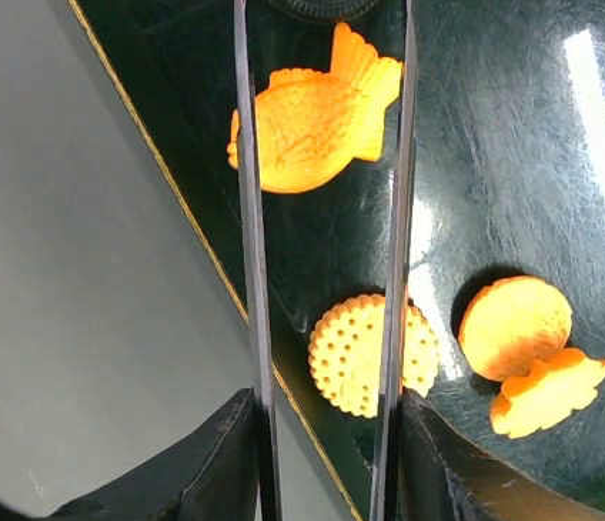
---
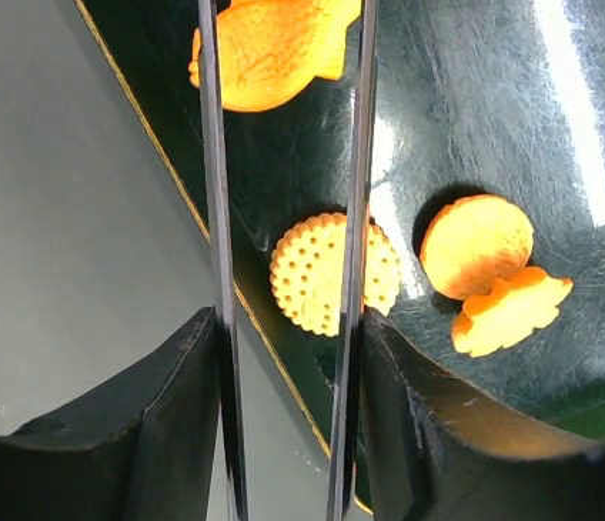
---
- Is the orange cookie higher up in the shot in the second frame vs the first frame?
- yes
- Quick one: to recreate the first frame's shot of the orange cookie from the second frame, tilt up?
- yes
